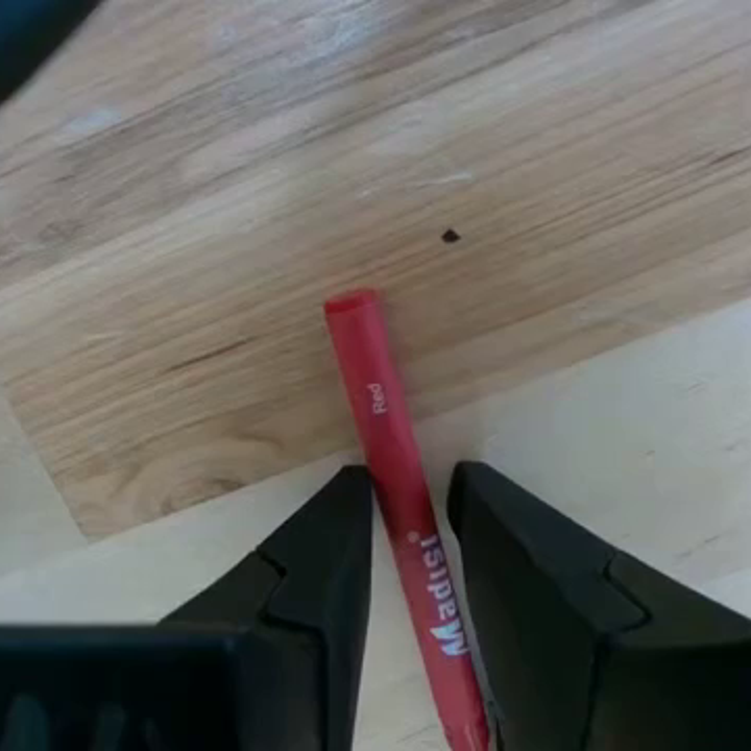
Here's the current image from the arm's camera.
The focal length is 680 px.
Input: in gripper-cam coordinates, is the red pen an up move or a down move?
Output: Up from the camera's view.
Input: For this image, determine the depth of the red pen.
Output: 9.1 cm or so.
